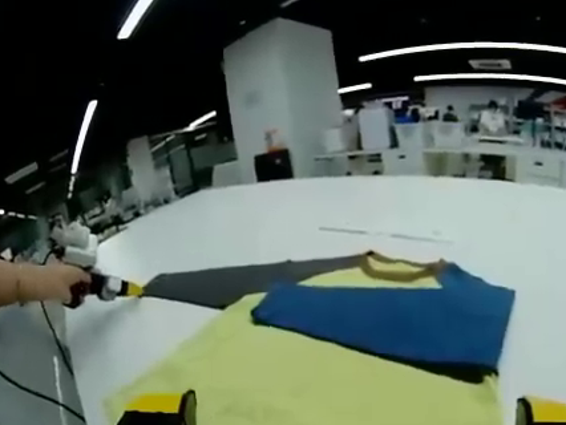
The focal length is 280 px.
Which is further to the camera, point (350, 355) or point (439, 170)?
point (439, 170)

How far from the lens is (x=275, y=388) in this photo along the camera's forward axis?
0.221 meters

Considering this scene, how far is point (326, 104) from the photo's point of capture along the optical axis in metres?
3.379

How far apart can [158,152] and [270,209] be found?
226.91 inches

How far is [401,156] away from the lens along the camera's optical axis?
2278 mm

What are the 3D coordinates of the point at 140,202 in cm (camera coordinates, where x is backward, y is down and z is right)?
(-545.8, -34.2, -304.9)

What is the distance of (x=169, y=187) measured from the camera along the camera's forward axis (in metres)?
5.943

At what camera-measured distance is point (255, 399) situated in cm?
21.4

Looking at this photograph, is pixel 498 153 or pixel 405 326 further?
pixel 498 153

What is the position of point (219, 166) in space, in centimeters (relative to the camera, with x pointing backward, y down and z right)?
(-205.6, -34.9, -47.6)

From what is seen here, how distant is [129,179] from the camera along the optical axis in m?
5.348

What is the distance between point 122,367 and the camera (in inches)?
11.83

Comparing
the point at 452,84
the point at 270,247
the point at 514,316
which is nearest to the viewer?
the point at 514,316

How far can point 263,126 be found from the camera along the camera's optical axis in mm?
3202

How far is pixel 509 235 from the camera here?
38.9 centimetres

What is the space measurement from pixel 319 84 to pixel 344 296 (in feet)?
11.327

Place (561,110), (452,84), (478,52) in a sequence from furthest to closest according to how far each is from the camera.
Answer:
1. (452,84)
2. (478,52)
3. (561,110)

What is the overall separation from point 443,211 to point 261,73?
3054 millimetres

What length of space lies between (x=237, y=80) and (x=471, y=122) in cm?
497.5

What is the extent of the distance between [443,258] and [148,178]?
6.212m

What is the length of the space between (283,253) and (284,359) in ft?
0.944

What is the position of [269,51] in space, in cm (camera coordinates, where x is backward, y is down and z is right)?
(-291.5, -189.0, -26.7)
